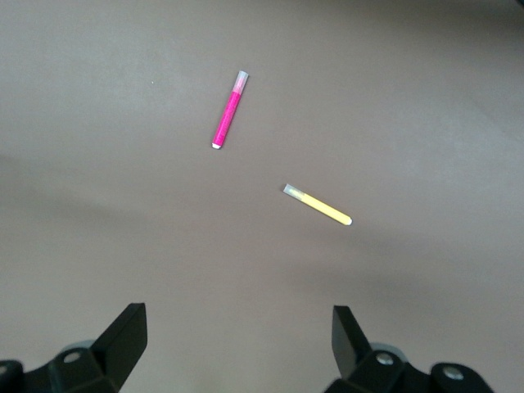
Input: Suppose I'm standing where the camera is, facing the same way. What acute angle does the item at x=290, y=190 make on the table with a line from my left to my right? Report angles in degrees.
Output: 28
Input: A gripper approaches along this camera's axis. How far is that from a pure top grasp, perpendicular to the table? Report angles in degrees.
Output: 9
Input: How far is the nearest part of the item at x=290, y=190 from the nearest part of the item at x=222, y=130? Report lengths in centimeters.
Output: 13.0
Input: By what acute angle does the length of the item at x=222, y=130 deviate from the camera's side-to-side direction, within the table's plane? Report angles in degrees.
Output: 68
